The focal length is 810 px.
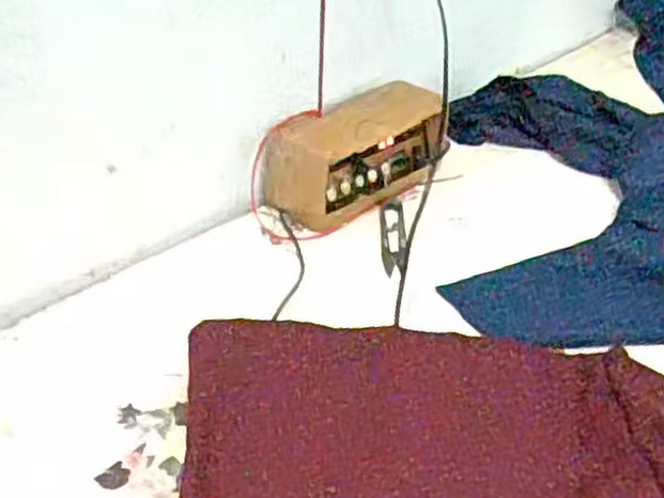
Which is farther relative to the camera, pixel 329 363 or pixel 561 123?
pixel 561 123

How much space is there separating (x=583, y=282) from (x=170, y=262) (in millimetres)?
350

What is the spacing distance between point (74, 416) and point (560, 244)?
428 millimetres

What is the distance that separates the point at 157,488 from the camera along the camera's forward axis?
49.8 cm

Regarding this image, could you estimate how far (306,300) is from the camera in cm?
64.6

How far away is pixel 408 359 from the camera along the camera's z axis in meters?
0.585

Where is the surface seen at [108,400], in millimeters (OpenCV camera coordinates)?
(-152, 103, 557)

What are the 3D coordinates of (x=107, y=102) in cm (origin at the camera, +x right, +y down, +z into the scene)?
(-16.8, -11.0, 61.3)

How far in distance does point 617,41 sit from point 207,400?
873mm

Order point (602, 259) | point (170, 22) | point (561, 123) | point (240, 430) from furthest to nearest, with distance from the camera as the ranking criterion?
point (561, 123) > point (602, 259) > point (170, 22) > point (240, 430)

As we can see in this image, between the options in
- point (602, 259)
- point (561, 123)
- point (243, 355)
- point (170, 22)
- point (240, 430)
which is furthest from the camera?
point (561, 123)

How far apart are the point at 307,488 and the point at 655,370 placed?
0.865 feet

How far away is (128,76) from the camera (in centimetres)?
62.3

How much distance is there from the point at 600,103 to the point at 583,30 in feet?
0.893

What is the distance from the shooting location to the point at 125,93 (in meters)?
0.624

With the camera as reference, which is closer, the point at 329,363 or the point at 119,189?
the point at 329,363

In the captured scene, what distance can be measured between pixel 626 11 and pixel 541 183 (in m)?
0.512

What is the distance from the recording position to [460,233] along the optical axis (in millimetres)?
730

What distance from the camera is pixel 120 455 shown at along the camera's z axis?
1.706 feet

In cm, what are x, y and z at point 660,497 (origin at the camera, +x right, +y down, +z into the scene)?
(19.4, 14.7, 47.1)

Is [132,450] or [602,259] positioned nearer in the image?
[132,450]

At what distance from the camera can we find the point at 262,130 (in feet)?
2.406

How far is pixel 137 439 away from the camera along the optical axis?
0.531m
